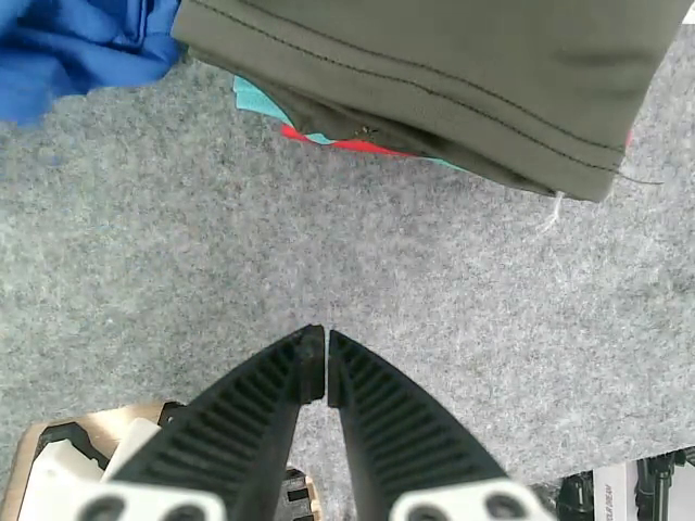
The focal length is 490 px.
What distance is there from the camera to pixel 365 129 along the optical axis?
0.17 m

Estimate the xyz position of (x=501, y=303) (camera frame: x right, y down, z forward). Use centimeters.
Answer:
(7.1, 2.1, 24.3)

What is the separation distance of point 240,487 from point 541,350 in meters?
0.21

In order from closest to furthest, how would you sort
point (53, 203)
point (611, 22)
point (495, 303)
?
point (611, 22)
point (53, 203)
point (495, 303)

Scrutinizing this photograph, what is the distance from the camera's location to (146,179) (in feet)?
0.68

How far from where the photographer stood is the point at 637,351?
0.26 meters

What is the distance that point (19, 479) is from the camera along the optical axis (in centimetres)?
23.0

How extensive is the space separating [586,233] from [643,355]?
0.08 metres

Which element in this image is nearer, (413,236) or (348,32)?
(348,32)

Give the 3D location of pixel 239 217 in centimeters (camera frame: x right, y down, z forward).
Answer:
(-5.2, -1.9, 21.5)

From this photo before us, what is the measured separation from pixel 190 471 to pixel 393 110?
11.3 centimetres

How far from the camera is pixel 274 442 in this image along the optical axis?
95 millimetres

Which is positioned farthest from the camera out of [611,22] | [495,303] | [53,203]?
[495,303]

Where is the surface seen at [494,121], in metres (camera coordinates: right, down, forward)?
(0.043, -0.044, 0.153)

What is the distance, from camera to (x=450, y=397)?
25.2 centimetres

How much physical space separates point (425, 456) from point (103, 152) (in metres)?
0.18

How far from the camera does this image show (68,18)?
0.553 feet

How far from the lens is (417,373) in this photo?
246 millimetres

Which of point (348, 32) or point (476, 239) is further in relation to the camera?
point (476, 239)

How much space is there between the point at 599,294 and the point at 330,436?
0.15 m

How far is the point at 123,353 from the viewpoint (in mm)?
221

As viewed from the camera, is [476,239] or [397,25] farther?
[476,239]

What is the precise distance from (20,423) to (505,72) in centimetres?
25.1
